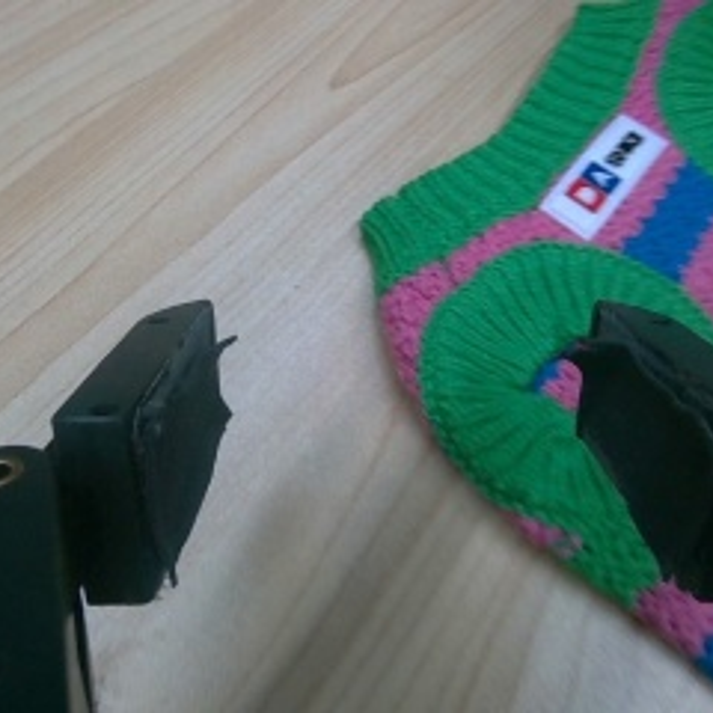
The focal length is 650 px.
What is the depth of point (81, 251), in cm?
15.3
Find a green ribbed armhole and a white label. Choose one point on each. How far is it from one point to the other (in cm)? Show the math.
Green ribbed armhole: pixel (476, 191), depth ~ 15.6 cm
White label: pixel (589, 191), depth ~ 15.4 cm
Gap in the image plane ~ 2.7 cm
Depth gap = 15.6 - 15.4 = 0.2 cm
Straight-line distance = sqrt(gap in the image plane**2 + depth gap**2) = sqrt(2.7**2 + 0.2**2) = 2.7 cm
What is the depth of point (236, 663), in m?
0.116
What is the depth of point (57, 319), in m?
0.145
